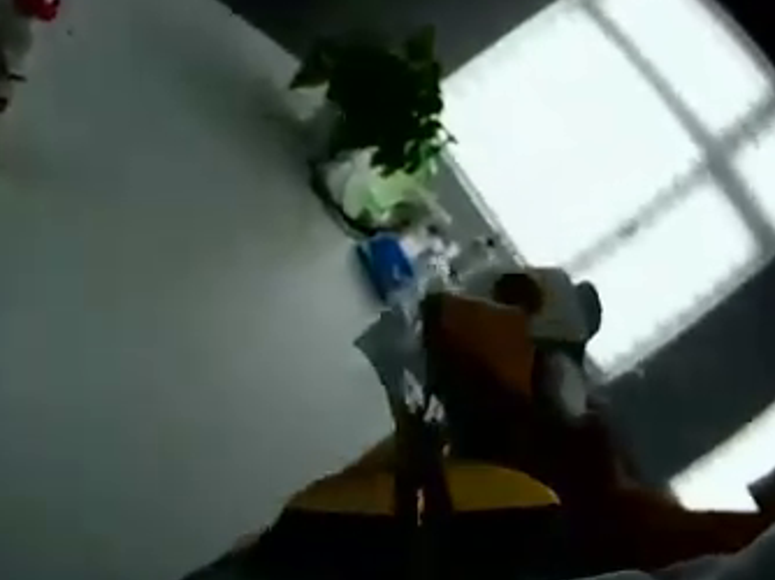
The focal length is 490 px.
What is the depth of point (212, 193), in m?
0.59
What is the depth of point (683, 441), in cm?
213.3
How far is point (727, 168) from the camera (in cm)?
218.8
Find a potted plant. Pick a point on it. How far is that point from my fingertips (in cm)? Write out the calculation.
Where the fingertips would meet: pixel (417, 426), depth ~ 12.4 cm
Potted plant: pixel (384, 98), depth ~ 107.0 cm
Ahead = object depth - fingertip depth = 107.0 - 12.4 = 94.6 cm
Right of the fingertips ~ -9.3 cm
Down from the fingertips ~ -35.9 cm
Distance = sqrt(ahead**2 + right**2 + down**2) = sqrt(94.6**2 + (-9.3)**2 + (-35.9)**2) = 101.6 cm
